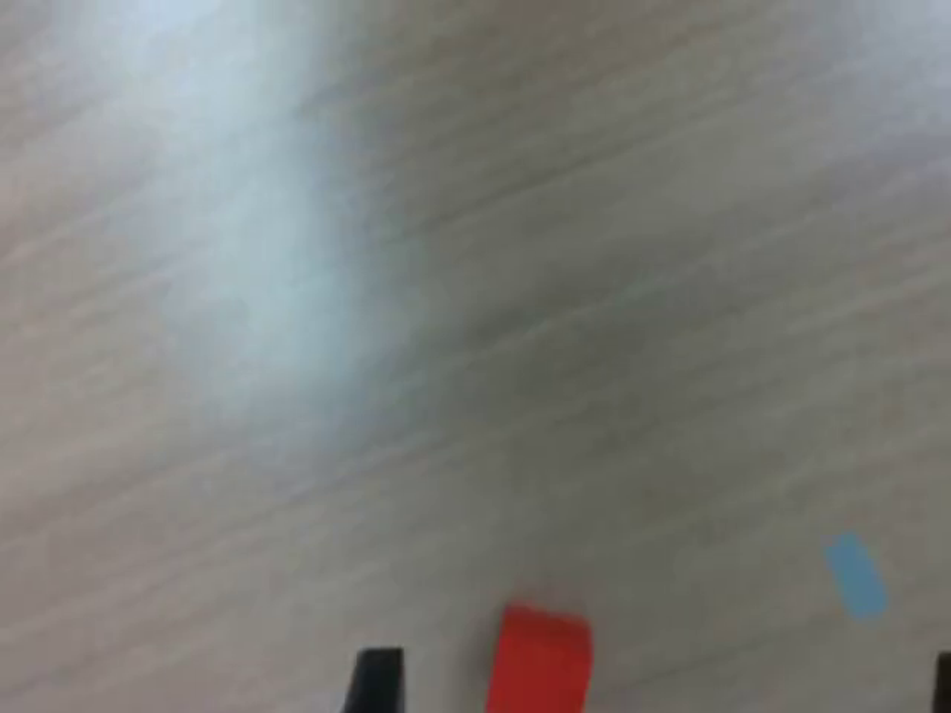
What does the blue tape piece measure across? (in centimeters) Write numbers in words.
one centimetre
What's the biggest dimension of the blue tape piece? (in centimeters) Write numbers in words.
two centimetres
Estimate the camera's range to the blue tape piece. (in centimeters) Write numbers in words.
twenty-six centimetres
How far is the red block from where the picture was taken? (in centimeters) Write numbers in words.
twenty-four centimetres
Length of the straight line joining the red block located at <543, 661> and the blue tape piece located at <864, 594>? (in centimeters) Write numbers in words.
nine centimetres
